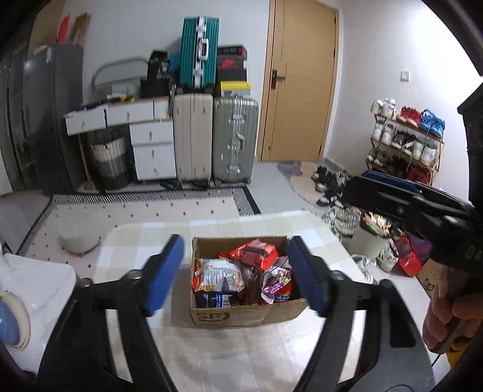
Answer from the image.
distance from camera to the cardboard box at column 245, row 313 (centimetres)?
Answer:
28.4 centimetres
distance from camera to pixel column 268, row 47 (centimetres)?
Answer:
195.0 centimetres
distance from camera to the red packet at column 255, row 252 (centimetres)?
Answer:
40.4 centimetres
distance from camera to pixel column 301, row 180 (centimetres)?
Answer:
231.8 centimetres
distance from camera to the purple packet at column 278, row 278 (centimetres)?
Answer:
36.3 centimetres
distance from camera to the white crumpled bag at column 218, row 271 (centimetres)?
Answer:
37.3 centimetres
